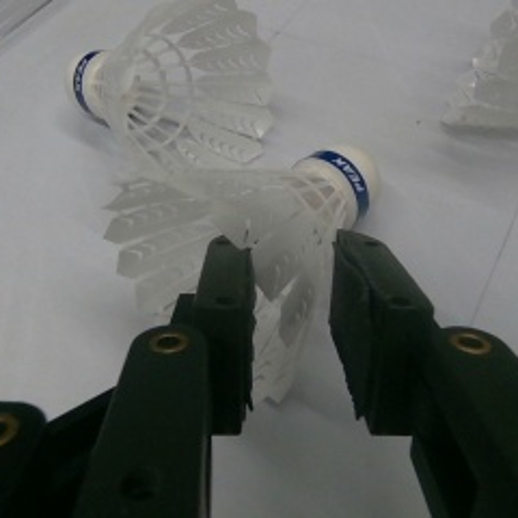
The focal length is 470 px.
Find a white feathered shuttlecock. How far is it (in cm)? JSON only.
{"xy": [178, 111], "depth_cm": 18.5}
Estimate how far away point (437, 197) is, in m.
0.16
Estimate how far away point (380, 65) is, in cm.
19.6
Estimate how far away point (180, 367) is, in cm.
6.5
